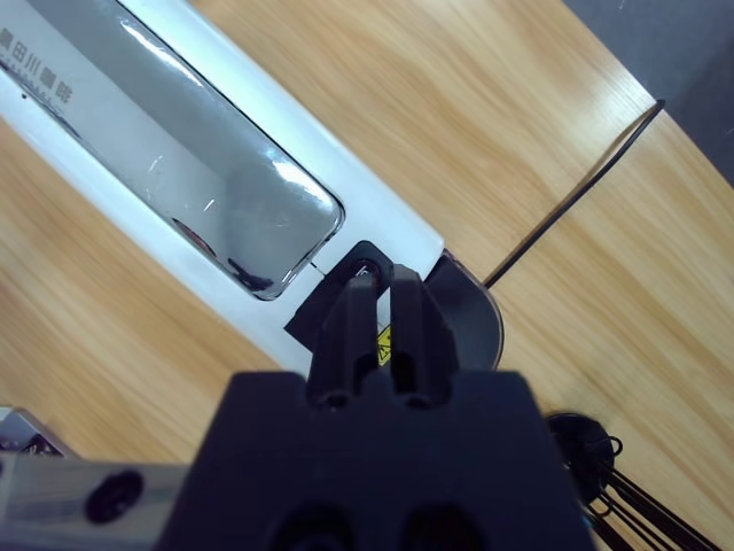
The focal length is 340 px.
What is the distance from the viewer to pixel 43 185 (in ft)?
1.078

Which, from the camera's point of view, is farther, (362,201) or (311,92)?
(311,92)

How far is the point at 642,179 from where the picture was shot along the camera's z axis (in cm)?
36.2

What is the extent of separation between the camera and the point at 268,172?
0.130m

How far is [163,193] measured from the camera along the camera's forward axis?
12.8 cm

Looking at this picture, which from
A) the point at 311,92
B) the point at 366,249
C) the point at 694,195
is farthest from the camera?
the point at 694,195

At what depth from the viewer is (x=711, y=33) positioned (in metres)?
1.117

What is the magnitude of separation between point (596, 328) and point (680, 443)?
0.573 feet

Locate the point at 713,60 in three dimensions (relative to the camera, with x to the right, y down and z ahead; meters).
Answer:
(1.184, -0.812, 1.121)

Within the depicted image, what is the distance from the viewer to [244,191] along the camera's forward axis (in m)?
0.129

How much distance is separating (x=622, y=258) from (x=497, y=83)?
228 mm

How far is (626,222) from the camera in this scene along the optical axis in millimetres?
363

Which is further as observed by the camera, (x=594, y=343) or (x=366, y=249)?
(x=594, y=343)

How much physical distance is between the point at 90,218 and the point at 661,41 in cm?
166.3

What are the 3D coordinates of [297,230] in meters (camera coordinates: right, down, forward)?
(-0.030, -0.024, 0.130)

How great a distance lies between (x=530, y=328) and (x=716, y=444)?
274mm

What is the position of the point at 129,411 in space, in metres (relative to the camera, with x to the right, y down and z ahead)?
(-0.252, 0.122, 0.344)

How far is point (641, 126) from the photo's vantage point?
0.352 metres

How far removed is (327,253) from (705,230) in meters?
0.455

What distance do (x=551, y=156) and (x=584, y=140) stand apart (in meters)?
0.040

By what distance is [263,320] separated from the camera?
0.136m

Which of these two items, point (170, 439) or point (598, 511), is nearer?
point (170, 439)

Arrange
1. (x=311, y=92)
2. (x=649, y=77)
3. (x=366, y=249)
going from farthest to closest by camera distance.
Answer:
(x=649, y=77) → (x=311, y=92) → (x=366, y=249)
